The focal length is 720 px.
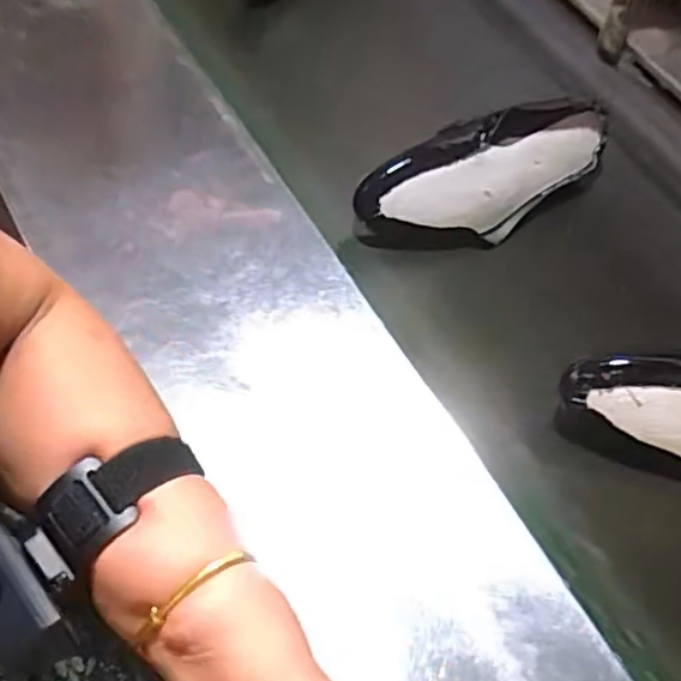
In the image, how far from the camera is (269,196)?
65.6cm

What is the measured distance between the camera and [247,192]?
2.162 feet

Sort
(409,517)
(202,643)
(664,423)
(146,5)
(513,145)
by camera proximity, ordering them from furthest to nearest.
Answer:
(146,5) → (513,145) → (664,423) → (409,517) → (202,643)

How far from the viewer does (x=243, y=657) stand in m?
0.248

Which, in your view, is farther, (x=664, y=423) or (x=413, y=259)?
(x=413, y=259)

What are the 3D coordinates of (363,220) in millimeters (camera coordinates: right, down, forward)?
(21, -106, 675)

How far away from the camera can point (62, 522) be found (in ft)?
0.914

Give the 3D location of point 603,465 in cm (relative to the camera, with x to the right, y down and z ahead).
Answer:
(22.3, 10.9, 60.3)

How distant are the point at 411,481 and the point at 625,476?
21.2 cm

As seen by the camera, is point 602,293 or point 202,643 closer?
point 202,643

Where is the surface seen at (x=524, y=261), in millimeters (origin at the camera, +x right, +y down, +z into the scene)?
(181, -73, 726)

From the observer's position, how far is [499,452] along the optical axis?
55.5cm

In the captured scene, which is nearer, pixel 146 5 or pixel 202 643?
pixel 202 643

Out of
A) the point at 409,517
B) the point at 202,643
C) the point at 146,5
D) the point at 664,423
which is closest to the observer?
the point at 202,643

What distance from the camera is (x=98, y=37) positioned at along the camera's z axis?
2.534 feet

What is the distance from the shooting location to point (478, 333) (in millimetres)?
718

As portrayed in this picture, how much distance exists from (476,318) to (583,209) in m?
0.165

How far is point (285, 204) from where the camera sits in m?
0.649

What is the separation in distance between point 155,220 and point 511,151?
329 mm

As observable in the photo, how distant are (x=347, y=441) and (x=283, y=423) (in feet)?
0.163

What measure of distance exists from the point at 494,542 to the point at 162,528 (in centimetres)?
27.5

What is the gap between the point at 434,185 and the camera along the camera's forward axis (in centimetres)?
65.9

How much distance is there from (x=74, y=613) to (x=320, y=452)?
7.94 inches
